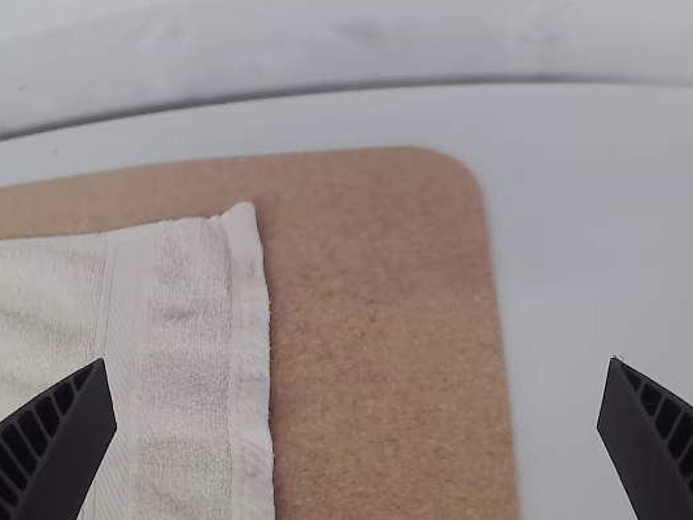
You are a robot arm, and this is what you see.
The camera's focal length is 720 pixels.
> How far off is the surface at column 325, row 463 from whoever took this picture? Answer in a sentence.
The distance between the lens and the surface at column 325, row 463 is 285 mm.
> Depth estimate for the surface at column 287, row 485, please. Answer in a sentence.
From the look of it, the surface at column 287, row 485 is 281 mm from the camera.
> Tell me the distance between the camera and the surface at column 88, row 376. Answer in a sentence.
The surface at column 88, row 376 is at a depth of 127 mm.
